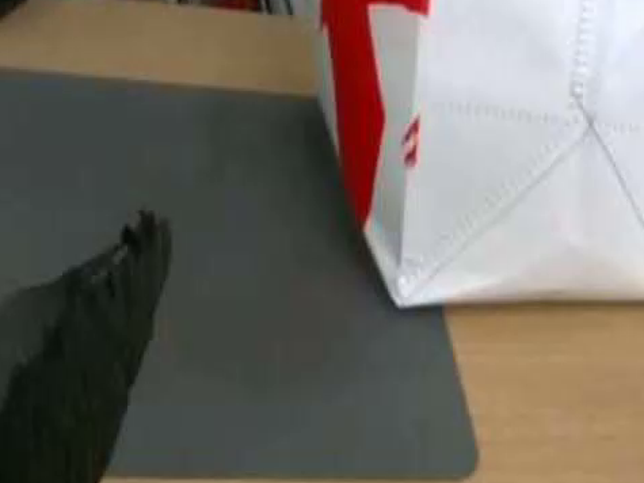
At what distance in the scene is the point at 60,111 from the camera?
1.903 feet

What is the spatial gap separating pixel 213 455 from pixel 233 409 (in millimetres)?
26

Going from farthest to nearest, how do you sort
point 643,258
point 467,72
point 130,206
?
point 130,206, point 643,258, point 467,72

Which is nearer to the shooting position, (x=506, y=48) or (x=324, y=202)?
(x=506, y=48)

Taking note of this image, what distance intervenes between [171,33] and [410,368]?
0.495 meters

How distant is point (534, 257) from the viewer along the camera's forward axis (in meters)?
0.399

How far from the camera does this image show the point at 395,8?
364 mm

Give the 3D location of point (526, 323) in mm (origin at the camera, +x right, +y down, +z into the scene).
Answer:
(135, 40, 415)

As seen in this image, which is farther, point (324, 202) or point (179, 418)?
point (324, 202)

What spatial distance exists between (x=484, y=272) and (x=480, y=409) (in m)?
0.069

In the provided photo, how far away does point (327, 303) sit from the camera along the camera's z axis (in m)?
0.416

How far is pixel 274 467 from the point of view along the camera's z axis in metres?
0.324

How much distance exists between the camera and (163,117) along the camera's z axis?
59.0 cm

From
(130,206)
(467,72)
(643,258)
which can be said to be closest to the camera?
(467,72)

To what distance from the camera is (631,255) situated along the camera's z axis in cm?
40.8

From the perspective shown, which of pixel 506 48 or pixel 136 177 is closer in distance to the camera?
pixel 506 48

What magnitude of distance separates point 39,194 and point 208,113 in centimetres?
17.0

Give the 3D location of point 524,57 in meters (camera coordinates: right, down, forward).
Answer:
(0.116, -0.079, 0.363)

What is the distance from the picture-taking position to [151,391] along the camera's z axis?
1.161ft

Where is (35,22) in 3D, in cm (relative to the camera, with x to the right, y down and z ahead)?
(-30.8, -17.9, 74.2)

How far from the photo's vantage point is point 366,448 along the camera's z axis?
13.22 inches

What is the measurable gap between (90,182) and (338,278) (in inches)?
7.79

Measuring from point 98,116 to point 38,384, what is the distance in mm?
526
